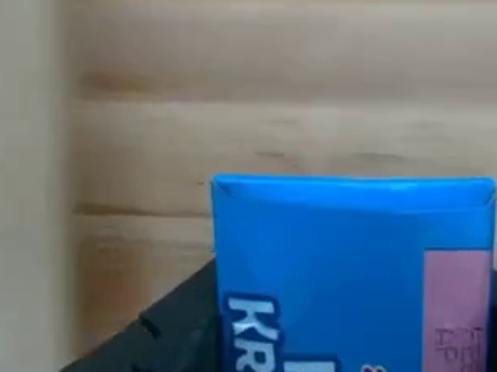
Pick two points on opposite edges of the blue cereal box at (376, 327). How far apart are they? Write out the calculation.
Real span ≈ 3.8 cm
Edges: (223, 327), (486, 327)
Span in pixels = 486 − 223 = 263 px
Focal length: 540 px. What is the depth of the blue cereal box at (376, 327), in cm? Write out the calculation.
Distance = focal length × real span / span in pixels = 540 × 3.8 / 263 = 7.8 cm
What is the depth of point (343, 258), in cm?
7.5
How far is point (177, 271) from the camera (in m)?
0.22
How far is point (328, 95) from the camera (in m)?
0.22
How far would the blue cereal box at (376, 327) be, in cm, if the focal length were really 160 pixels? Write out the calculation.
Distance = focal length × real span / span in pixels = 160 × 3.8 / 263 = 2.3 cm
